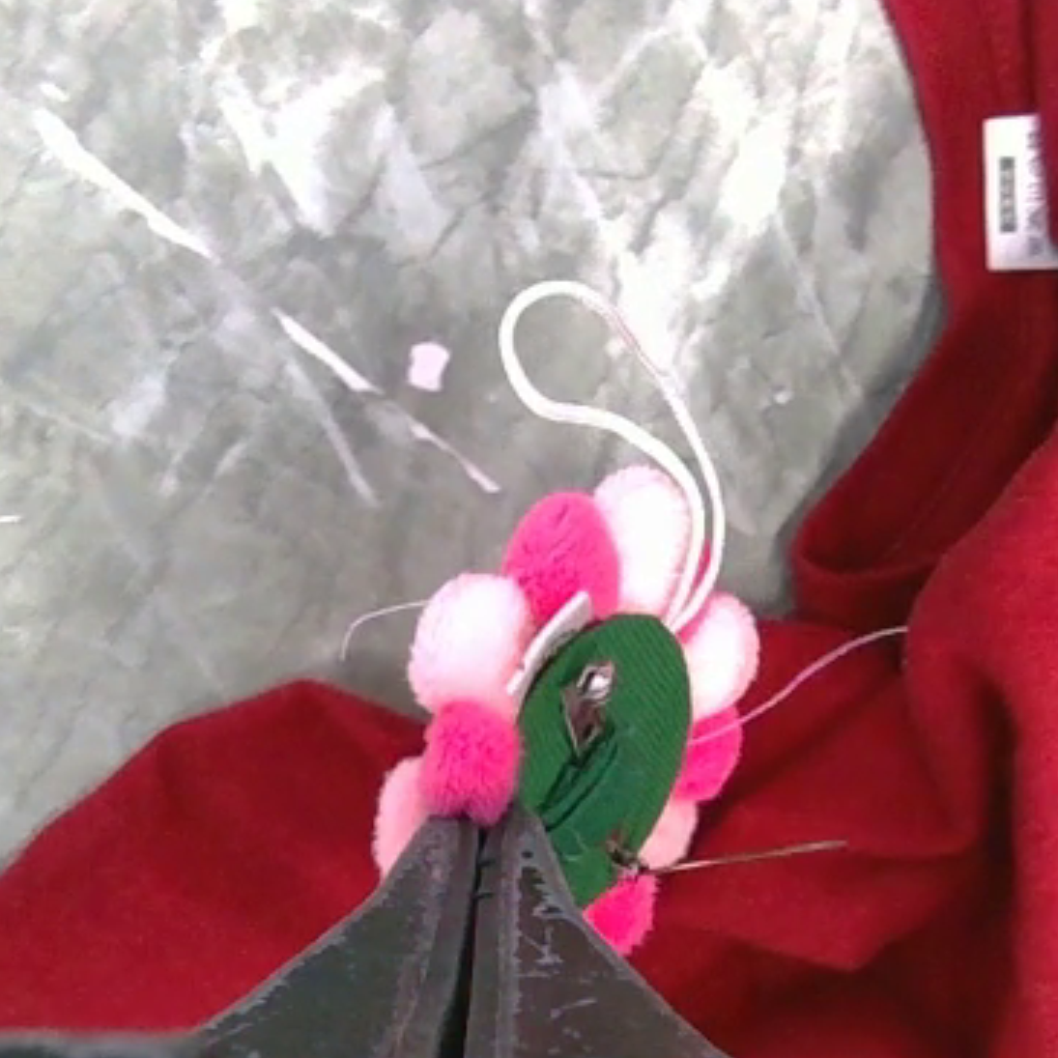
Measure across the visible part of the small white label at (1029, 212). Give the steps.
True span ≈ 2.5 cm
Edges: (1024, 117), (1032, 268)
Apparent span = √((1032 − 1024)² + (268 − 117)²) = 151 px
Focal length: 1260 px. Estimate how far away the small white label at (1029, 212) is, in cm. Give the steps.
Depth = focal length × true span ÷ apparent span = 1260 × 2.5 ÷ 151 = 20.9 cm
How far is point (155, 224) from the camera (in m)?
0.18
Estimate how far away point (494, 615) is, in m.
0.14
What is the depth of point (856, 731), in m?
0.19
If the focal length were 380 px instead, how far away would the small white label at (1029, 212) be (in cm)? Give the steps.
Depth = focal length × true span ÷ apparent span = 380 × 2.5 ÷ 151 = 6.3 cm
